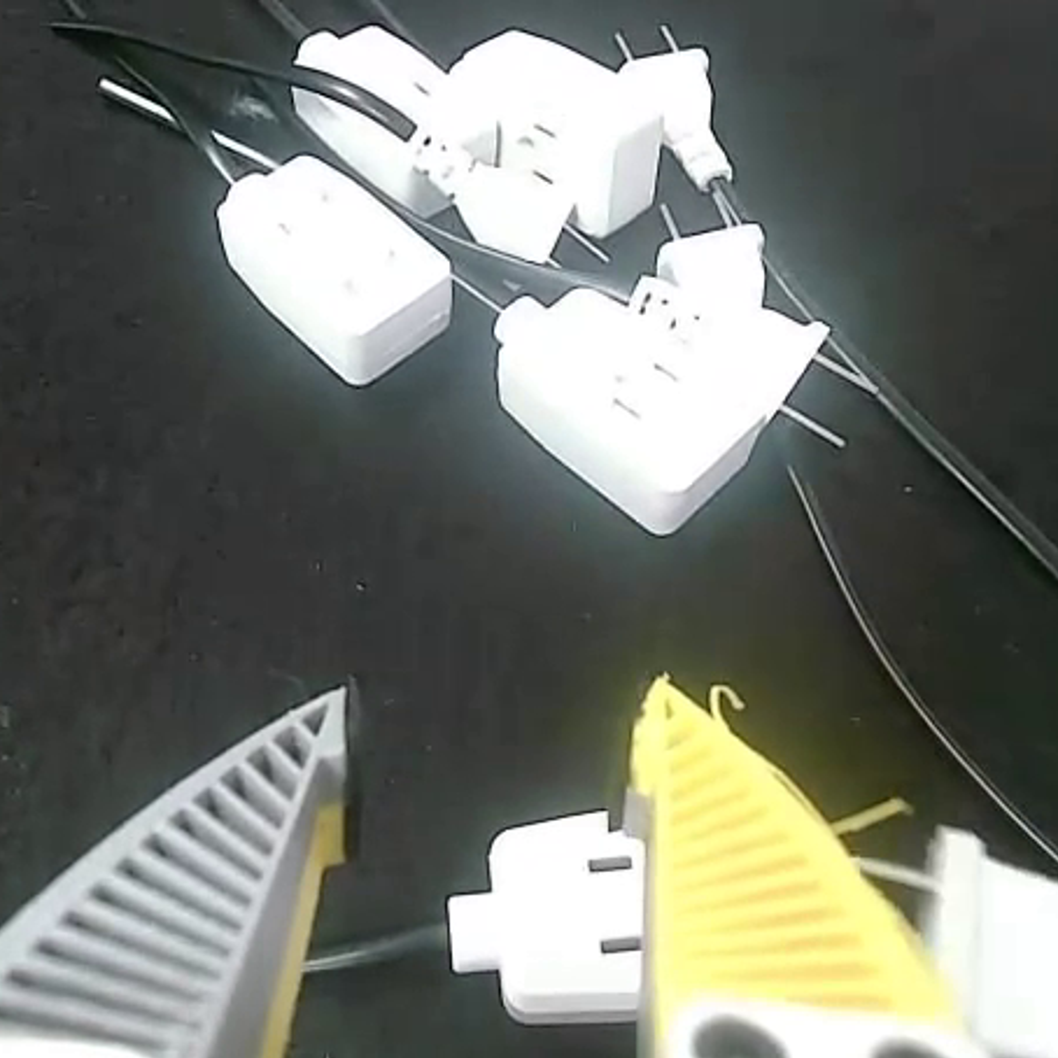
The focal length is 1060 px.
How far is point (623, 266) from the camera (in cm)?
24.4
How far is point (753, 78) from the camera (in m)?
0.278
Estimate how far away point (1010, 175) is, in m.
0.263
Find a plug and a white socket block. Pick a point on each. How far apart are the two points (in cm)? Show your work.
Plug: at (334, 266), depth: about 21.9 cm
White socket block: at (376, 59), depth: about 25.0 cm
Difference across the image: about 5.7 cm
Depth difference = 25.0 - 21.9 = 3.1 cm
Total distance = sqrt(difference across the image^2 + depth difference^2) = sqrt(5.7^2 + 3.1^2) = 6.5 cm
